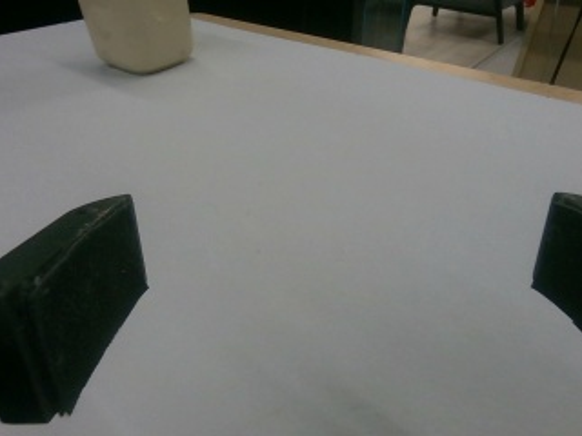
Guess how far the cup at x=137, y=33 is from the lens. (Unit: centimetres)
About 37.2 centimeters
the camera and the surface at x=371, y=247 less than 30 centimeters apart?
Yes
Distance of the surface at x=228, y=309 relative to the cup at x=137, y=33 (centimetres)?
About 31.2 centimeters
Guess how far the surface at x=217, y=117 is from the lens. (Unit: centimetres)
About 32.3 centimeters
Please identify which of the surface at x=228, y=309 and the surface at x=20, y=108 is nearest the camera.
The surface at x=228, y=309
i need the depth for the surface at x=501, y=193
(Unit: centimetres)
About 23.1 centimeters
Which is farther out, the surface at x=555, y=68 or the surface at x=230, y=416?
The surface at x=555, y=68
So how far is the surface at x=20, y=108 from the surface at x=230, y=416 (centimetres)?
About 33.4 centimeters
